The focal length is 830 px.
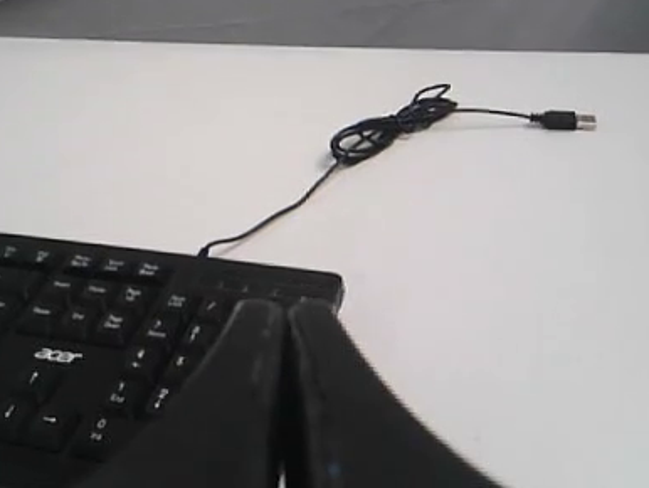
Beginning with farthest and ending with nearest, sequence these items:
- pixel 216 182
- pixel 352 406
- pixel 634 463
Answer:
pixel 216 182
pixel 634 463
pixel 352 406

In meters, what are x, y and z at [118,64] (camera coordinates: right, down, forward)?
(-0.174, -0.151, 0.684)

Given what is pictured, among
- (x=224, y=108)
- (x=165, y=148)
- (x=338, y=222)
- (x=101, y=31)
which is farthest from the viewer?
(x=101, y=31)

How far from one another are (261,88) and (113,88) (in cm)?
12.0

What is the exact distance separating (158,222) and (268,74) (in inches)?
8.40

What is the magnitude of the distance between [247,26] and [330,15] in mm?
120

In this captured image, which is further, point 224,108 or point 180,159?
point 224,108

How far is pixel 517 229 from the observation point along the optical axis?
0.470 metres

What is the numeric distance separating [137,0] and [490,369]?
94.6 centimetres

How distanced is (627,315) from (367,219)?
0.146 meters

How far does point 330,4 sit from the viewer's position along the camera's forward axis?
113.8 centimetres

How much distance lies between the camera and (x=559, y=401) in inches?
14.52

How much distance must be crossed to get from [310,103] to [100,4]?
696 mm

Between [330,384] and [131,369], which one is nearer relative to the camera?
[330,384]

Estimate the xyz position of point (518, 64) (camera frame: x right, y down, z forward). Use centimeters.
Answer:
(15.1, -14.0, 64.9)

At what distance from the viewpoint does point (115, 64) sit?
68.4 centimetres

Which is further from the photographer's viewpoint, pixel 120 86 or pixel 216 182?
pixel 120 86

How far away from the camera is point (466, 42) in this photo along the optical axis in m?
1.147

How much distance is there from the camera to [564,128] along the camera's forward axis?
562mm

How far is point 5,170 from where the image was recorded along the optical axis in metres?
0.542

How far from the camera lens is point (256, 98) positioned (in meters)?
0.618

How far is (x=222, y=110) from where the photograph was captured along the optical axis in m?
0.604

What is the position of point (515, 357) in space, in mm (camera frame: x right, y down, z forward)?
(86, 51, 391)
